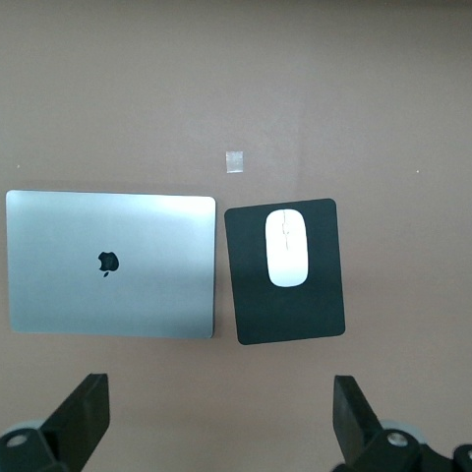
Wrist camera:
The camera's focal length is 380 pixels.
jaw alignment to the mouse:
Right by 3in, then up by 2in.
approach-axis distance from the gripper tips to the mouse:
16in.
